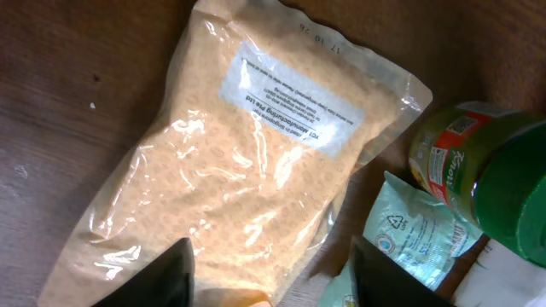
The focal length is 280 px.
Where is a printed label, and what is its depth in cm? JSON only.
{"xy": [285, 101], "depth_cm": 14.9}
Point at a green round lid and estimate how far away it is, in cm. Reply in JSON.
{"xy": [508, 194], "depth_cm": 11.7}
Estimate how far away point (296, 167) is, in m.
0.168
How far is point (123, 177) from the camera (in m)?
0.161
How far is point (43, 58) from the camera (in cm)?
15.1
